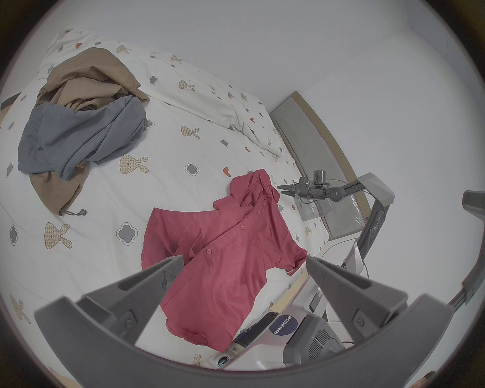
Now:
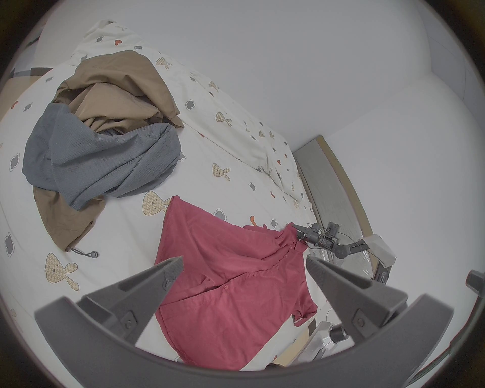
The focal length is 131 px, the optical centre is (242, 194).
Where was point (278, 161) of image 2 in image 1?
[251, 119]
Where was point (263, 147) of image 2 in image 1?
[230, 105]
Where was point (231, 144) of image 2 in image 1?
[197, 107]
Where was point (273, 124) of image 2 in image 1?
[245, 86]
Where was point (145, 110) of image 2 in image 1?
[110, 88]
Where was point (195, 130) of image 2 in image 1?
[160, 101]
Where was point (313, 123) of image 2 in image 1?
[286, 80]
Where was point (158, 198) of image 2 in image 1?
[132, 159]
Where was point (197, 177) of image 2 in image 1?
[166, 138]
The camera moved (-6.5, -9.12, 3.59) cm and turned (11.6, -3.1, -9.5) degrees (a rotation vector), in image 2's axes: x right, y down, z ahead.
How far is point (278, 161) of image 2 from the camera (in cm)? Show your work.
Same point in image 1: (251, 119)
Lens distortion: too large to triangulate
Depth ≈ 85.1 cm
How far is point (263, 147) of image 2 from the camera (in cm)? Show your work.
Same point in image 1: (230, 105)
Lens distortion: too large to triangulate
Depth ≈ 64.2 cm
